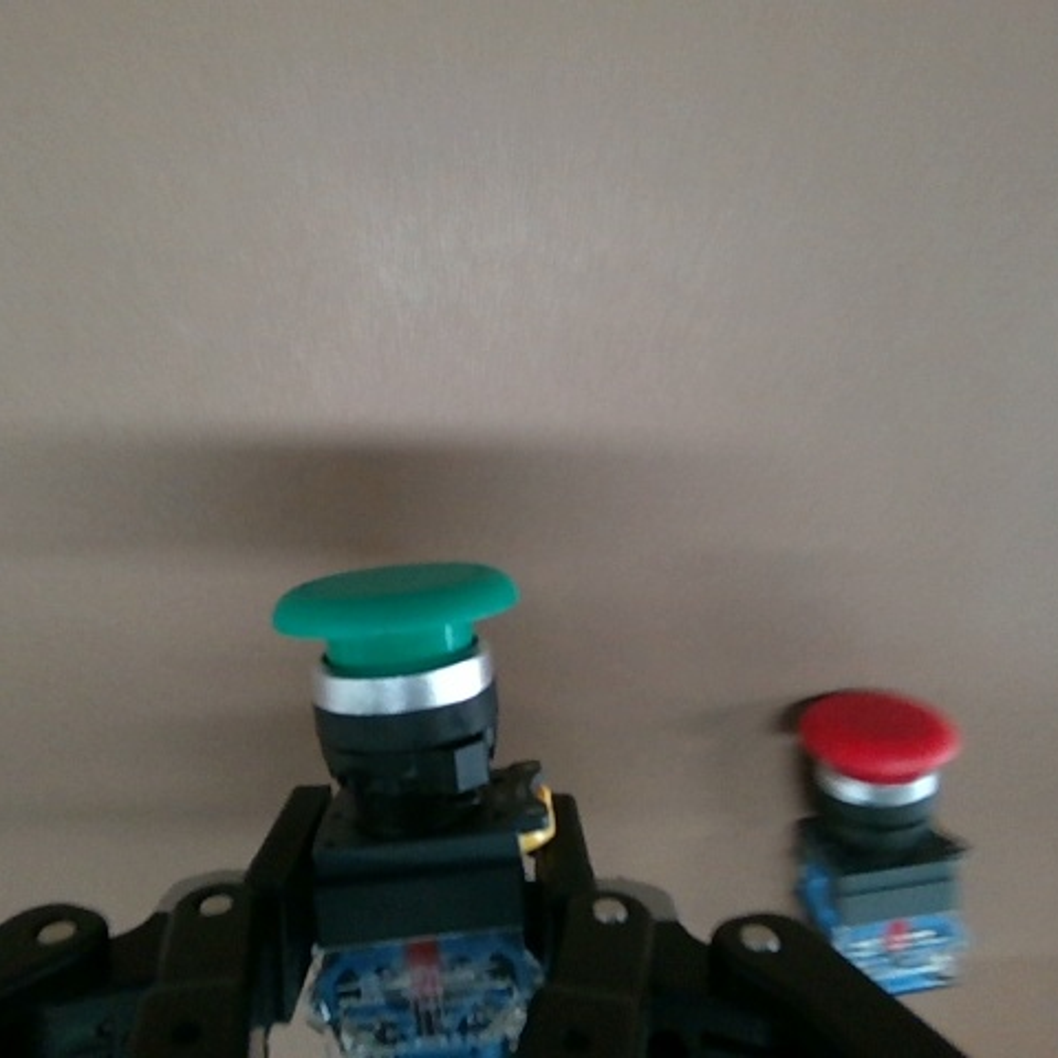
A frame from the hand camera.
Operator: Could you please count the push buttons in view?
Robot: Two push buttons
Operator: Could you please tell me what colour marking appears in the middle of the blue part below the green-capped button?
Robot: A red marking
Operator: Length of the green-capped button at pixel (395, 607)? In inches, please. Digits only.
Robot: 1.5
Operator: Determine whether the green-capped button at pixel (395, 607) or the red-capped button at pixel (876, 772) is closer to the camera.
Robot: green-capped button
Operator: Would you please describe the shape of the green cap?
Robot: It is round and flattened, like a mushroom top.
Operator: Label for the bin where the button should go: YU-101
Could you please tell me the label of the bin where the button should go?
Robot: YU-101
